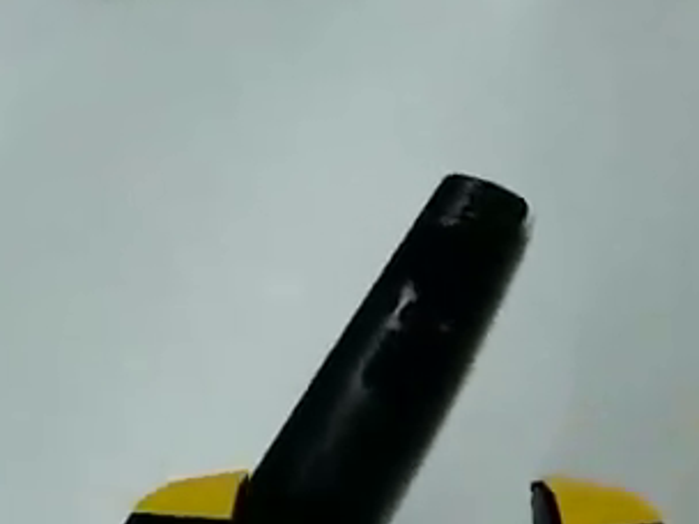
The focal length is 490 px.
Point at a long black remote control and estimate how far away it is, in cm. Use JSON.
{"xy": [348, 449], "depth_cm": 13.2}
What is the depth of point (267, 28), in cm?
29.1
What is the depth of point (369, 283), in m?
0.18
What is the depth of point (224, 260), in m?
0.19
